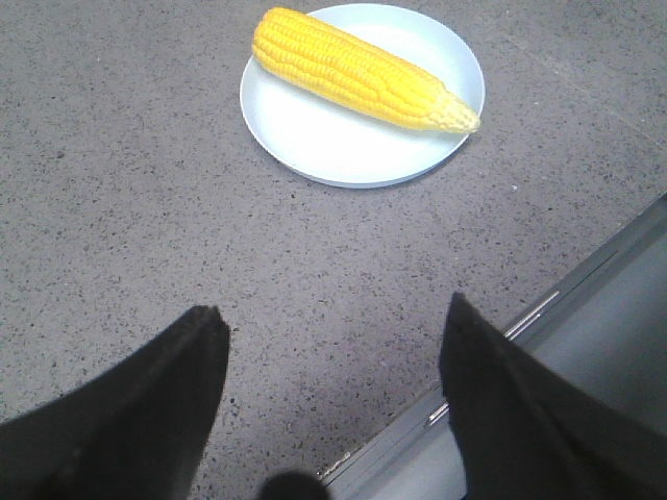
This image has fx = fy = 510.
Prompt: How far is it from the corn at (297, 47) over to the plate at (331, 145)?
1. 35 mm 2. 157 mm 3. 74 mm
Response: 3

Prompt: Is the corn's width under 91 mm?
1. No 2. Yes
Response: 2

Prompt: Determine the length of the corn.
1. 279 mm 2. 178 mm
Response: 2

